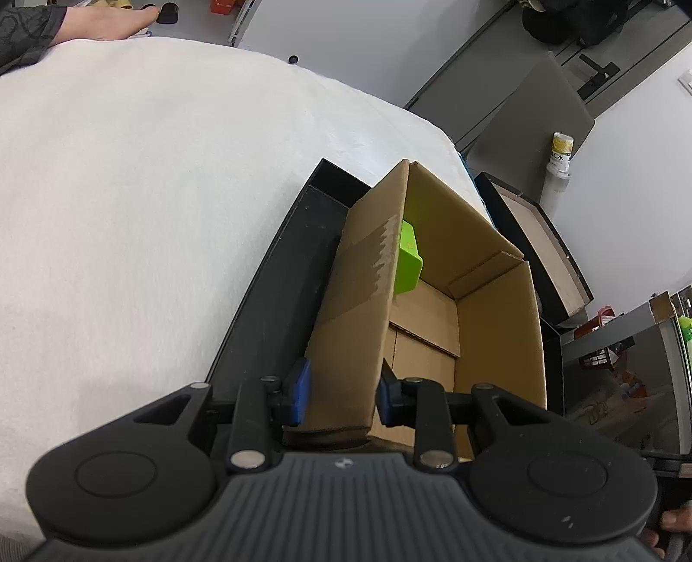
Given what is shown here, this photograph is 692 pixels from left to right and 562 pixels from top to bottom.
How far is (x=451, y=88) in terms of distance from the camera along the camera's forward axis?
1223 mm

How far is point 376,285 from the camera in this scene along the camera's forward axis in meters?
0.154

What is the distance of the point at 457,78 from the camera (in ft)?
3.903

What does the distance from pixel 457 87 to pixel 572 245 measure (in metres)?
0.903

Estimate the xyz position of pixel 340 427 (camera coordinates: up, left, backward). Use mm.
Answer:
(-55, 1, -119)

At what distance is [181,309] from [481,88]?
1424mm

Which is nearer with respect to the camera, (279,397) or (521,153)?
(279,397)

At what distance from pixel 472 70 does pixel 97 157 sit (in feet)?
4.908

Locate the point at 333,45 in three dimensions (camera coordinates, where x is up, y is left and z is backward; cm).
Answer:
(108.6, 4.1, -112.9)

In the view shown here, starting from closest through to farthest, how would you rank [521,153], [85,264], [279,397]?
[279,397], [85,264], [521,153]

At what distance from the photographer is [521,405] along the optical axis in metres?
0.078

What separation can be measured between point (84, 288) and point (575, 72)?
1378 mm

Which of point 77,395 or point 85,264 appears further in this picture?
point 85,264

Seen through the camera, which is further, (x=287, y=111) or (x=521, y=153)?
(x=521, y=153)

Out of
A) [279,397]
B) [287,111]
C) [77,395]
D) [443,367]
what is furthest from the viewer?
[287,111]

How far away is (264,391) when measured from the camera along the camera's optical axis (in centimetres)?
9.0

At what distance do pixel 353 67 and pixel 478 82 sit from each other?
0.582 m

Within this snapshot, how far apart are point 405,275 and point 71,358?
233mm

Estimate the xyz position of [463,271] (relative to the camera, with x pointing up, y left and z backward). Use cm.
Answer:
(1.7, -11.0, -27.9)

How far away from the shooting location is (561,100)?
60.5 cm

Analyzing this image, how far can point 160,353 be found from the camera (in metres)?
0.170

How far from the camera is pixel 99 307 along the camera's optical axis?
0.158 meters

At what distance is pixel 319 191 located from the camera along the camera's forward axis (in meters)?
0.309
